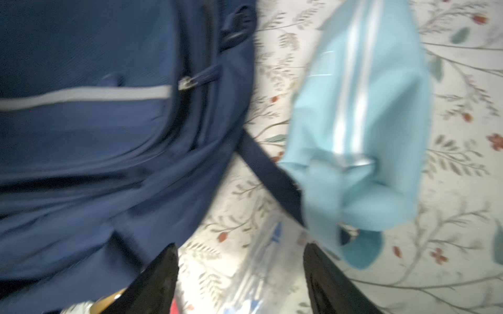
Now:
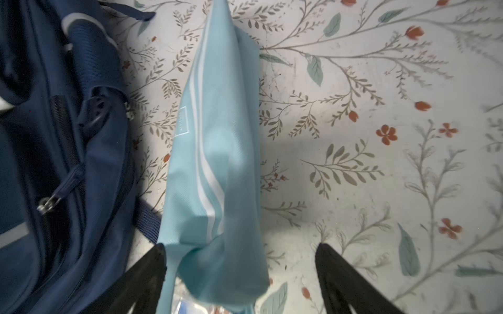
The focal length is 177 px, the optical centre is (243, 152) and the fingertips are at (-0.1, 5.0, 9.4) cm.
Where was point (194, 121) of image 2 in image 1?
[347, 66]
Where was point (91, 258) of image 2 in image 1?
[204, 157]
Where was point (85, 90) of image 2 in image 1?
[230, 5]
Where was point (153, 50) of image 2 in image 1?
[276, 2]
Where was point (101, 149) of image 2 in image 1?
[238, 60]
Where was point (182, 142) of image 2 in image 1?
[319, 82]
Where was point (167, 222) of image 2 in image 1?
[295, 145]
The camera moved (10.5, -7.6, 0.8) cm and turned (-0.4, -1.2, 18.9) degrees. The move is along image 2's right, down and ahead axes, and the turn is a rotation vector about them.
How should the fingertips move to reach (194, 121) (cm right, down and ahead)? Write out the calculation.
Same point in image 1: (347, 66)
Lens distortion: small
Corrected for the turn = (347, 66) rotated by (0.4, 1.2, -18.9) degrees = (318, 33)
Parallax in x = 318 - 194 = 124 px
Pixels from centre = 318 - 243 = 75 px
Depth = (focal length * move right - pixels from centre * move ahead) / parallax = (177 * 10.5 - 75 * 0.8) / 124 = (1858.5 - 60) / 124 = 1798.5 / 124 = 14.5 cm
Right of the camera ≈ -4.0 cm
Down from the camera ≈ -2.3 cm
From the fingertips = (right, down, depth) - fingertips = (-4.0, -2.3, 14.5) - (-0.1, 5.0, 9.4) = (-3.9, -7.3, 5.1) cm
Between the fingers? no
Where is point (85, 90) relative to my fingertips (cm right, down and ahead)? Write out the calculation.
Same point in image 1: (230, 5)
Lens distortion: small
Corrected for the turn = (230, 5) rotated by (0.4, 1.2, -18.9) degrees = (186, 15)
Parallax in x = 186 - 85 = 101 px
Pixels from centre = 186 - 243 = -57 px
Depth = (focal length * move right - pixels from centre * move ahead) / parallax = (177 * 10.5 - (-57) * 0.8) / 101 = (1858.5 - (-45.6)) / 101 = 1904.1 / 101 = 18.9 cm
Right of the camera ≈ -16.8 cm
Down from the camera ≈ -6.2 cm
From the fingertips = (right, down, depth) - fingertips = (-16.8, -6.2, 18.9) - (-0.1, 5.0, 9.4) = (-16.7, -11.2, 9.5) cm
Between the fingers? no
